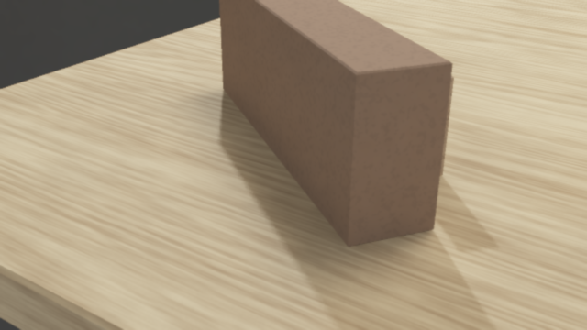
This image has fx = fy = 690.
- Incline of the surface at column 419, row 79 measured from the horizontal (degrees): 90
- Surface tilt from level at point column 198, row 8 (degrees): 90
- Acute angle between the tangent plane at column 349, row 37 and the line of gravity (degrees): 90
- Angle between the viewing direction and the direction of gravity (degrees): 64
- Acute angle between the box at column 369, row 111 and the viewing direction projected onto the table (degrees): 20
